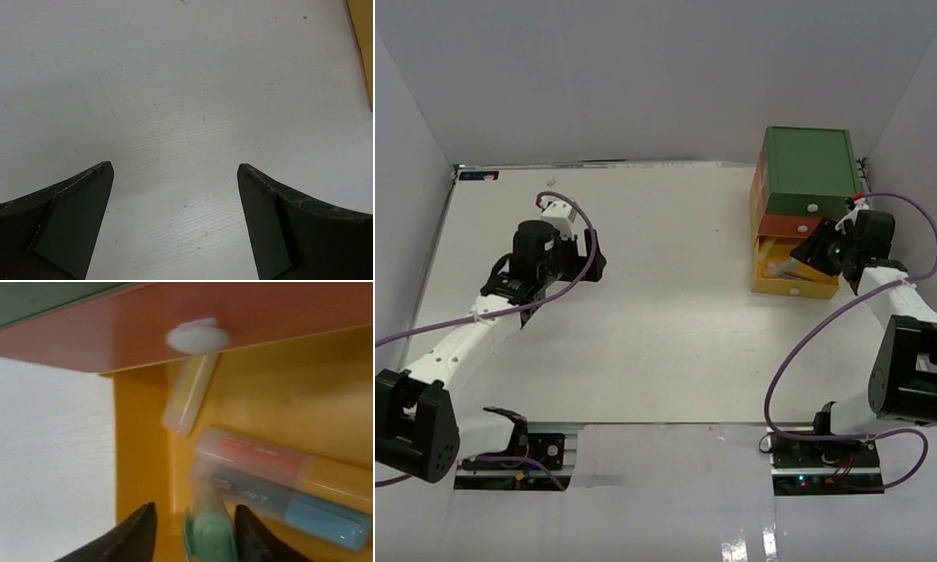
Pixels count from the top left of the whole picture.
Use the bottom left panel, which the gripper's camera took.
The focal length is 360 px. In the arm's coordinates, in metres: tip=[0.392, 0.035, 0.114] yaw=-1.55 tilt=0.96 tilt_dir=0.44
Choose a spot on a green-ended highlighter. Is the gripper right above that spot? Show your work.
Green-ended highlighter: at (212, 536)
Going straight down, the gripper lands at: (266, 496)
Error right in the image ≈ 0.021 m, after correcting for the viewing angle (in raw pixels, the point is left of the landing spot)
Error up in the image ≈ -0.003 m
Image right, in the arm's axes = (cos(yaw), sin(yaw)) = (cos(-1.55), sin(-1.55)) = (0.021, -1.000)
Image up, in the arm's axes = (-sin(yaw), cos(yaw)) = (1.000, 0.021)
Move = error right · image right + error up · image up = 0.021 · (0.021, -1.000) + (-0.003) · (1.000, 0.021) = (-0.003, -0.021) m
Goal = tip + move = (0.392, 0.035) + (-0.003, -0.021) = (0.389, 0.014) m
Distance to move = √((-0.003)² + (-0.021)²) = 0.021 m
Lined up (within 0.02 m)? 0.021 ≥ 0.02, so no
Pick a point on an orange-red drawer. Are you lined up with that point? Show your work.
Orange-red drawer: at (196, 336)
Going straight down, the gripper lands at: (266, 496)
Error right in the image ≈ 0.015 m, after correcting for the viewing angle (in raw pixels, the point is left of the landing spot)
Error up in the image ≈ 0.064 m
Image right, in the arm's axes = (cos(yaw), sin(yaw)) = (cos(-1.55), sin(-1.55)) = (0.021, -1.000)
Image up, in the arm's axes = (-sin(yaw), cos(yaw)) = (1.000, 0.021)
Move = error right · image right + error up · image up = 0.015 · (0.021, -1.000) + 0.064 · (1.000, 0.021) = (0.064, -0.014) m
Goal = tip + move = (0.392, 0.035) + (0.064, -0.014) = (0.456, 0.021) m
Distance to move = √(0.064² + (-0.014)²) = 0.066 m
Lined up (within 0.02 m)? 0.066 ≥ 0.02, so no
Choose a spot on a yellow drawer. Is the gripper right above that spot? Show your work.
Yellow drawer: at (132, 431)
Going straight down, the gripper lands at: (266, 496)
Error right in the image ≈ -0.078 m
Error up in the image ≈ 0.039 m
Image right, in the arm's axes = (cos(yaw), sin(yaw)) = (cos(-1.55), sin(-1.55)) = (0.021, -1.000)
Image up, in the arm's axes = (-sin(yaw), cos(yaw)) = (1.000, 0.021)
Move = error right · image right + error up · image up = -0.078 · (0.021, -1.000) + 0.039 · (1.000, 0.021) = (0.037, 0.079) m
Goal = tip + move = (0.392, 0.035) + (0.037, 0.079) = (0.429, 0.114) m
Distance to move = √(0.037² + 0.079²) = 0.087 m
Lined up (within 0.02 m)? 0.087 ≥ 0.02, so no
